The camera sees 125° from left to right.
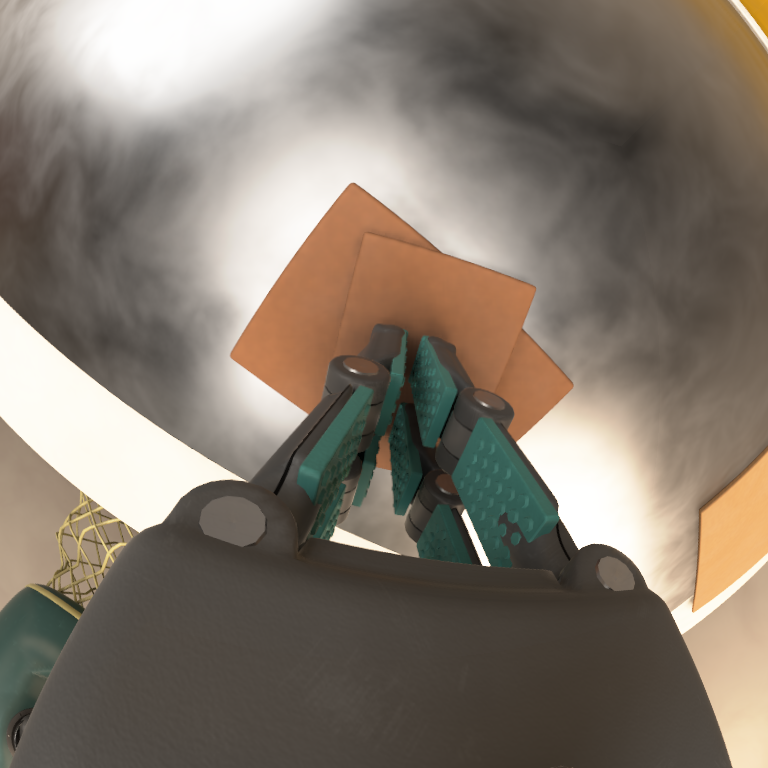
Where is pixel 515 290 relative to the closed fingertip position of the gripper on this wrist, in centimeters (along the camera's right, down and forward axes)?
(4.5, -4.5, -0.3)

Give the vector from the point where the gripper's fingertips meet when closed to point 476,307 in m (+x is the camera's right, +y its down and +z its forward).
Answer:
(0.030, -0.038, 0.000)

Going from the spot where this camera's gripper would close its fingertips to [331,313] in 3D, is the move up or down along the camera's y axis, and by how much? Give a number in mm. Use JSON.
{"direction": "up", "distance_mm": 37}

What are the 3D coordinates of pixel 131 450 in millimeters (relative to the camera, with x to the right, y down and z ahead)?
(-168, 44, 190)

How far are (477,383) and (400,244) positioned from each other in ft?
0.21

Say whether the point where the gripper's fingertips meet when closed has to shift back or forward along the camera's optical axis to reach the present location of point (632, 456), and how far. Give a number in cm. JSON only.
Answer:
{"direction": "forward", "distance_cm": 3.9}

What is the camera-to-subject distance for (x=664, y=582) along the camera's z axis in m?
0.24

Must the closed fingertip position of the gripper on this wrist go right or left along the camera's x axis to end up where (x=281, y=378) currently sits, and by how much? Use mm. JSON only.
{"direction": "left", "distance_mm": 49}

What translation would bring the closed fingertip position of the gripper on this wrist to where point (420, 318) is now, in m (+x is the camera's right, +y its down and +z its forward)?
(0.009, -0.034, 0.003)

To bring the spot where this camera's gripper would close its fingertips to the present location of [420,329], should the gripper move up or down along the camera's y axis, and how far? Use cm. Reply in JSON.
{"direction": "up", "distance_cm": 3.0}

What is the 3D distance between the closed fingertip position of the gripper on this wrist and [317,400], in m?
0.04

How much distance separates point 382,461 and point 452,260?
0.09 meters

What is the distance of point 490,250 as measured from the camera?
12.6cm

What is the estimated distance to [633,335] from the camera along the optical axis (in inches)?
5.42

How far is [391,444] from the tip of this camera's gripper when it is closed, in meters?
0.02

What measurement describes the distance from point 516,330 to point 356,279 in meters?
0.07

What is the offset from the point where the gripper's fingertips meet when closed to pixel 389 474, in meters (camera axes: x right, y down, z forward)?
(-0.002, 0.036, 0.044)

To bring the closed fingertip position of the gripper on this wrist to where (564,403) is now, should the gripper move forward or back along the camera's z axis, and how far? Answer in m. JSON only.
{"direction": "forward", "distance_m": 0.025}

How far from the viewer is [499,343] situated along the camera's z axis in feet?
0.44

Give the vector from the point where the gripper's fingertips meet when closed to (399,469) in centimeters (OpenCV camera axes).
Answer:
(0.0, 2.1, -1.0)
